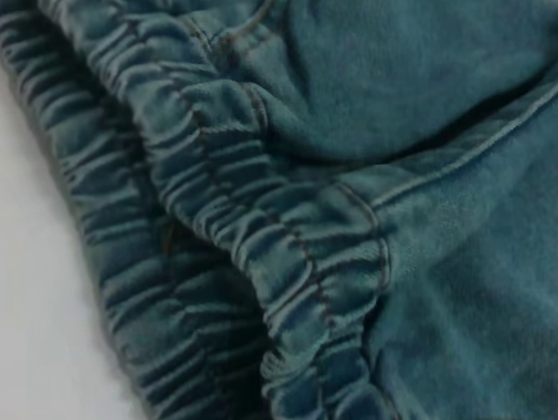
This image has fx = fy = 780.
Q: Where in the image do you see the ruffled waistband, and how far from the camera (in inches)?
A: (246, 238), 8.0 inches
